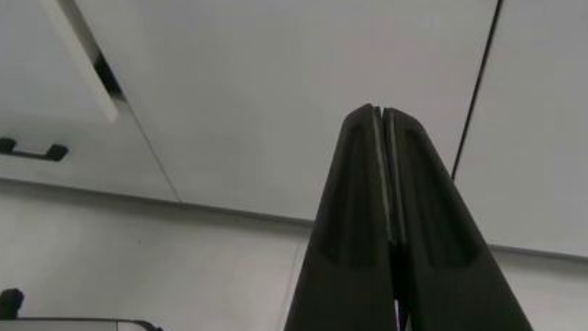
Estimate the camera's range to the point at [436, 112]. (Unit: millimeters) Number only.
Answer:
457
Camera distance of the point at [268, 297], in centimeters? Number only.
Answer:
69.5
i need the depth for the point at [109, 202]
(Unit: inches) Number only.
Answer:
32.1
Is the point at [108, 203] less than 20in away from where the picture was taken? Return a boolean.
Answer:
false
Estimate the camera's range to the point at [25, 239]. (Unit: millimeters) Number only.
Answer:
794
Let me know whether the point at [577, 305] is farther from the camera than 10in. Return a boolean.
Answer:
true
